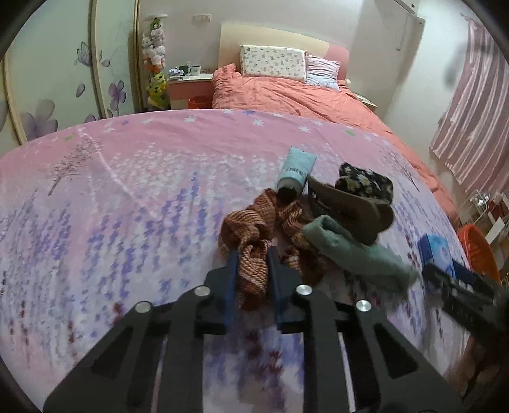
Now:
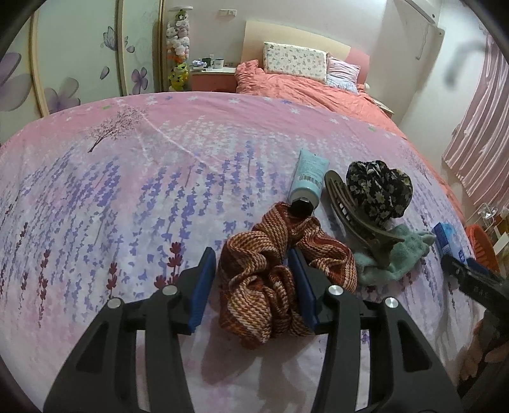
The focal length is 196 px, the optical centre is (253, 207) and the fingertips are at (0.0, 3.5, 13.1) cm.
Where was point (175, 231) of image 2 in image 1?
[116, 290]
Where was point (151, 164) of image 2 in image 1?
[96, 212]
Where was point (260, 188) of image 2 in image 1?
[200, 236]
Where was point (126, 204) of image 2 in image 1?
[74, 261]
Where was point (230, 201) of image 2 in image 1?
[166, 254]
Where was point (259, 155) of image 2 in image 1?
[204, 190]
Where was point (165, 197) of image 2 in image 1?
[107, 251]
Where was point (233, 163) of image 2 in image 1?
[174, 205]
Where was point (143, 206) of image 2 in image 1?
[89, 262]
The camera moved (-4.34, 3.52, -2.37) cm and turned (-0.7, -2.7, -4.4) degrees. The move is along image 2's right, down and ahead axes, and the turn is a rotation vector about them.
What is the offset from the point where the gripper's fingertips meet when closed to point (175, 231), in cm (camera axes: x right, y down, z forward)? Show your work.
Match in image 1: (116, 290)
Lens distortion: too large to triangulate
Estimated depth ~ 13.9 cm
Right of the camera ~ -5.9 cm
Down from the camera ~ 1.8 cm
Offset = (right, down, depth) - fingertips = (-5.9, 1.8, 13.9) - (0.0, 3.5, 13.1) = (-5.9, -1.7, 0.8) cm
Would closing now pinch that exact spot? no
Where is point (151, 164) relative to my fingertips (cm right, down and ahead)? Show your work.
Match in image 1: (96, 212)
Lens distortion: too large to triangulate
Estimated depth ~ 18.0 cm
Right of the camera ~ -10.5 cm
Down from the camera ~ -4.4 cm
Offset = (right, down, depth) - fingertips = (-10.5, -4.4, 18.0) - (0.0, 3.5, 13.1) = (-10.5, -7.9, 4.9) cm
Would closing now pinch that exact spot? no
